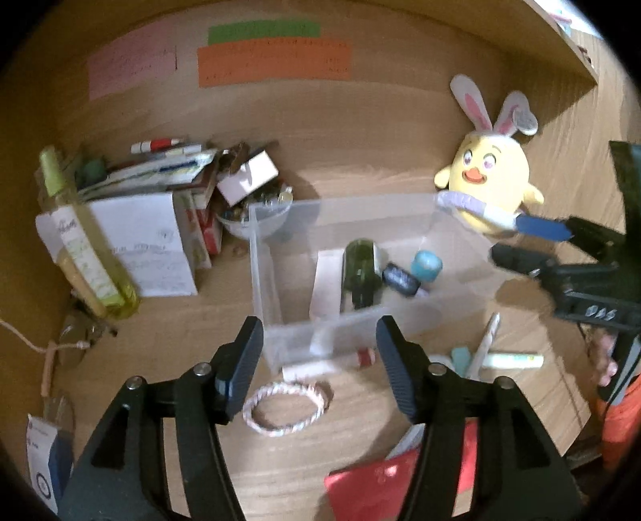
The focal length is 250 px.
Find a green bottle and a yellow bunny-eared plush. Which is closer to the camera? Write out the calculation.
Green bottle: at (361, 263), depth ≈ 25.4 cm
Yellow bunny-eared plush: at (490, 169), depth ≈ 29.6 cm
Comparison: 25.4 < 29.6
Closer: green bottle
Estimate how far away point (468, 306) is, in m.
0.23
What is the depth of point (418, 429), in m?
0.15
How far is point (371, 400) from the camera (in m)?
0.19
